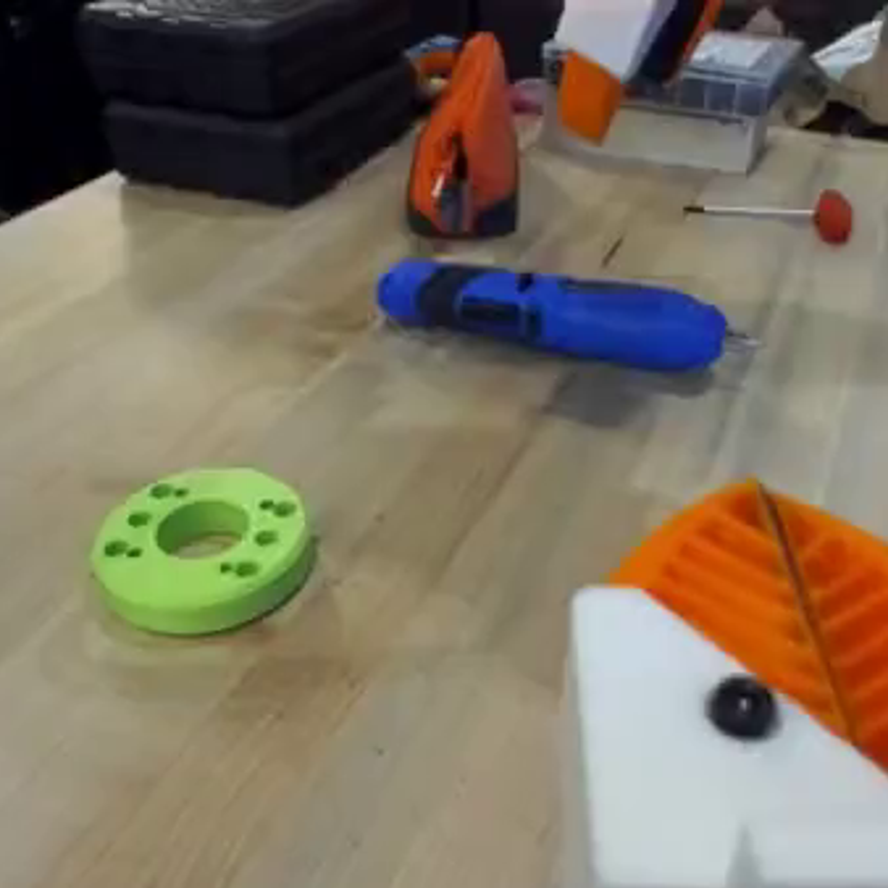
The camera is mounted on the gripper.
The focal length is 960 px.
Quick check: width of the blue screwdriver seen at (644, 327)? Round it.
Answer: ~4 cm
